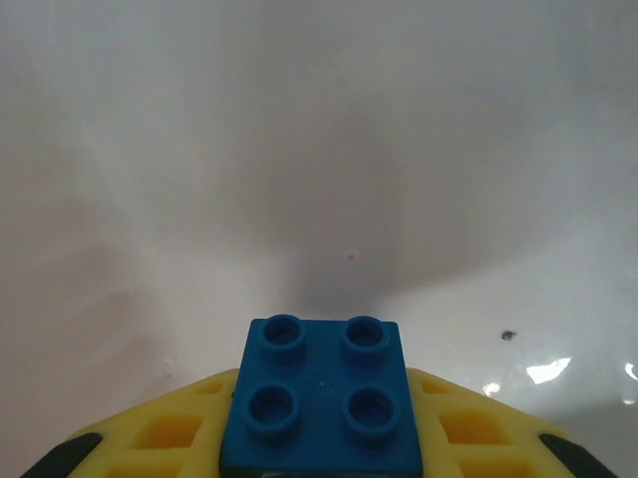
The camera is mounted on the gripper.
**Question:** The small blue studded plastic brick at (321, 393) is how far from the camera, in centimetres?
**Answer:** approx. 7 centimetres

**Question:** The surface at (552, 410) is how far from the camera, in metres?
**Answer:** approx. 0.12 metres

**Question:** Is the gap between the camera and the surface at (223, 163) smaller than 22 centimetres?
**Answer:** yes

